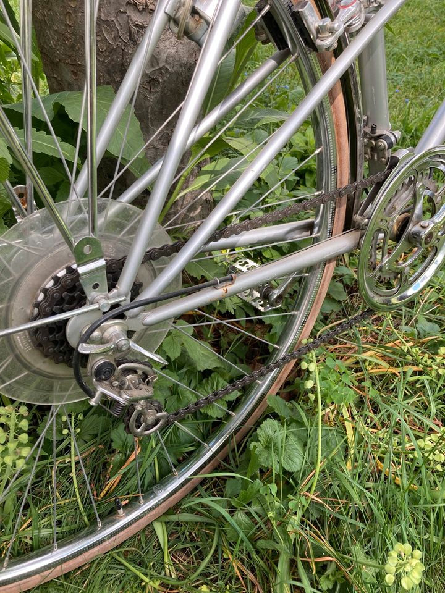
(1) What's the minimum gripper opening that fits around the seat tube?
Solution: About 34 millimeters.
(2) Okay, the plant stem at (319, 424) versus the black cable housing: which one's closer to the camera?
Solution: The black cable housing.
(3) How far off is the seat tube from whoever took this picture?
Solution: About 1132 millimeters.
